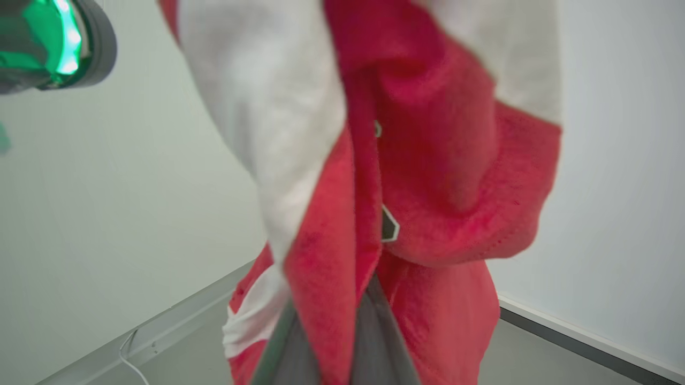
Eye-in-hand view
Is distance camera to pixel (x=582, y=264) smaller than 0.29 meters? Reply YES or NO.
NO
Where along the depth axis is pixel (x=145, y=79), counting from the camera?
~0.516 meters
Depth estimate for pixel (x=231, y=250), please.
~0.747 meters
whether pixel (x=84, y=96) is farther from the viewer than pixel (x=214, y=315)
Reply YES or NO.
NO
